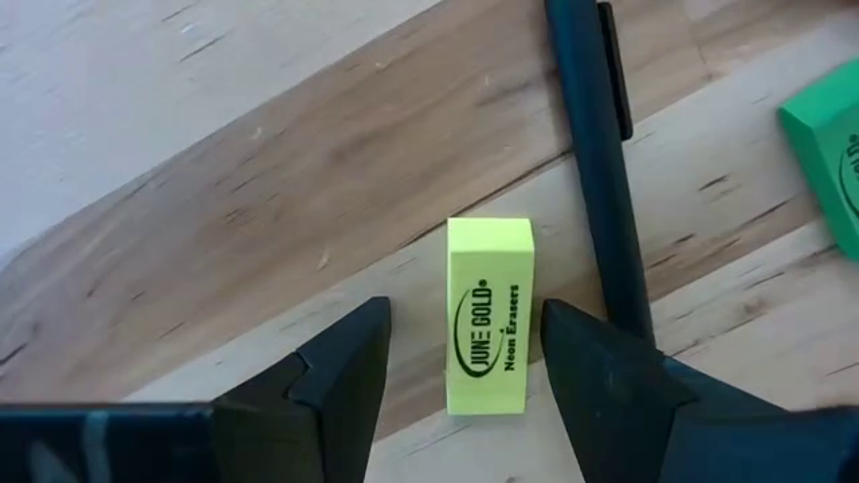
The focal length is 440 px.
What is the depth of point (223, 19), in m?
0.083
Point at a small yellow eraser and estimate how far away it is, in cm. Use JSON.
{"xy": [490, 242], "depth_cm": 8.8}
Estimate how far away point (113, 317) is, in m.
0.098
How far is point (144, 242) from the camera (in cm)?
9.4
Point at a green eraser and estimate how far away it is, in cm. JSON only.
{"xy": [819, 114], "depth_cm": 8.7}
